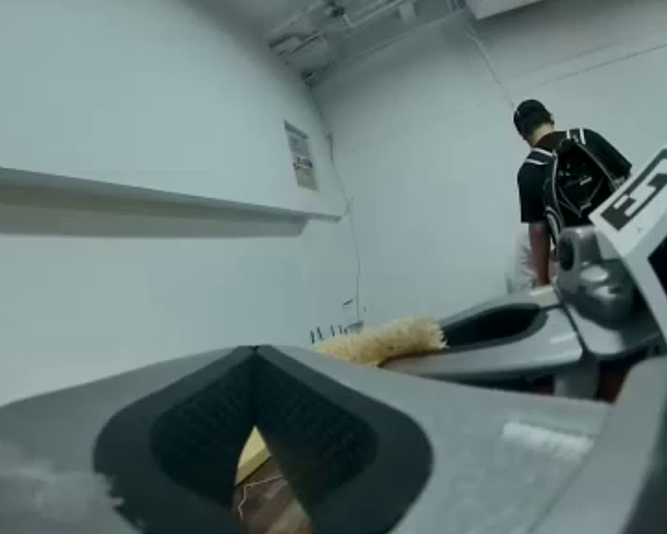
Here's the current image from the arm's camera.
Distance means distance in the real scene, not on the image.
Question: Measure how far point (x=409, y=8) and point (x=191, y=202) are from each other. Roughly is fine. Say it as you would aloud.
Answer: Two hundred sixty-five centimetres.

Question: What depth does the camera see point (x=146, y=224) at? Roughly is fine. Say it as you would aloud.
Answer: Ninety-four centimetres.

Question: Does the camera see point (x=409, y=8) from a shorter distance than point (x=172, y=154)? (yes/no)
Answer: No.

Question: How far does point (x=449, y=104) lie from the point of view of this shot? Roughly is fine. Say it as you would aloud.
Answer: Two hundred twenty-five centimetres.

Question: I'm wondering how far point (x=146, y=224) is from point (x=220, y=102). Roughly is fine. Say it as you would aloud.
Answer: Eighty-three centimetres.

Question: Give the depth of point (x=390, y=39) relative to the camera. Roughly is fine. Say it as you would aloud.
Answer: Two hundred twenty-five centimetres.

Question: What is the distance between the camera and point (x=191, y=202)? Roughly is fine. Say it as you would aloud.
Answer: One hundred eleven centimetres.

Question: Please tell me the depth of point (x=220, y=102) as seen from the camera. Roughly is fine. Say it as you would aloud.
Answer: One hundred twenty-six centimetres.

